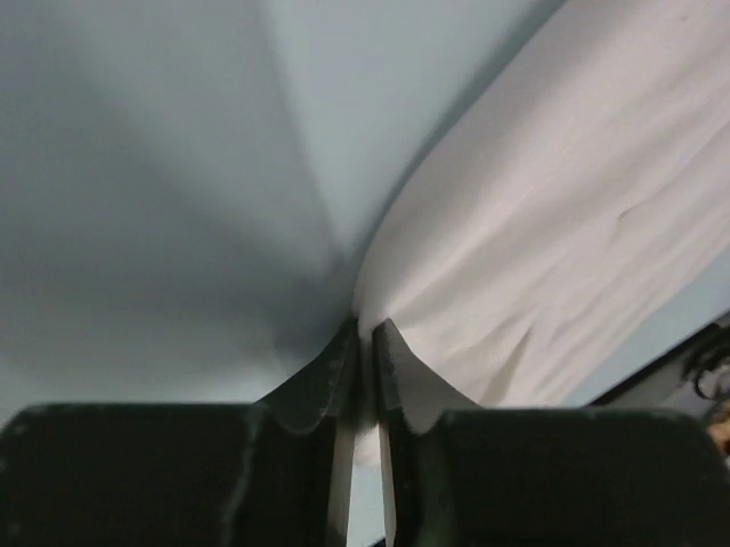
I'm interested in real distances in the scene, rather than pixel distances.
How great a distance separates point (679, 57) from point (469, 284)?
0.097 m

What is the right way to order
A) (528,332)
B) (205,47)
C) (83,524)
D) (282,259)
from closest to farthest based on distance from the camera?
(83,524) → (205,47) → (282,259) → (528,332)

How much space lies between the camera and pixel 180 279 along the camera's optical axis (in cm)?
9.7

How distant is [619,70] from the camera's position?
5.11 inches

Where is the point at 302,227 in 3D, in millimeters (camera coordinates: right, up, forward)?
(-15, 12, 104)

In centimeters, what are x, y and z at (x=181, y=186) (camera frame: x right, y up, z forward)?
(-3.6, 1.7, 8.5)

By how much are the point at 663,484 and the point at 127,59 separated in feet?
0.279

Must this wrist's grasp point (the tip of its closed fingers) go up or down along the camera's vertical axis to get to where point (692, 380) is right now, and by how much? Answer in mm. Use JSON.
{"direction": "down", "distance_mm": 91}

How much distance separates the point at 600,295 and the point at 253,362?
18.0 centimetres

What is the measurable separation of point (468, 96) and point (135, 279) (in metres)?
0.087

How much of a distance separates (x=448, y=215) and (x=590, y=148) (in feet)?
0.190

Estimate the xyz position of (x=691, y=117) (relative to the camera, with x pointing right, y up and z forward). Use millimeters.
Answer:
(119, 58, 162)

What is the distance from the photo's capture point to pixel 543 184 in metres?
0.145

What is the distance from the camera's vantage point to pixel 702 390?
1.544ft

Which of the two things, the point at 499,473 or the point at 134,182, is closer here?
the point at 499,473

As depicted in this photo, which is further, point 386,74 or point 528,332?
point 528,332

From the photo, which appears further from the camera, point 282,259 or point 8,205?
point 282,259

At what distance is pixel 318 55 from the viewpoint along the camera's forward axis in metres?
0.083

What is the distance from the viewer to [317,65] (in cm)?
8.4

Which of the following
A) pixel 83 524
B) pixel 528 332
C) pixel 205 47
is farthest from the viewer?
pixel 528 332

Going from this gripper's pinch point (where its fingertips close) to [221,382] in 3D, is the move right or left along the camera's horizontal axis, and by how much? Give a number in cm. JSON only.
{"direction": "left", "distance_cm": 3.9}

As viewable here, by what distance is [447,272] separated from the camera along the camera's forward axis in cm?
14.5

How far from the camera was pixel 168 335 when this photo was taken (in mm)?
104

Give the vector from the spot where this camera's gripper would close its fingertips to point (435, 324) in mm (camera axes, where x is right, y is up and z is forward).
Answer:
(26, 1, 13)

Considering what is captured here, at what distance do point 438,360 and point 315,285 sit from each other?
0.265 ft

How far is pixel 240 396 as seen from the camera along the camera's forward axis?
13.0cm

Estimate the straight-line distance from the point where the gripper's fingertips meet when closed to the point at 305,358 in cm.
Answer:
2.3
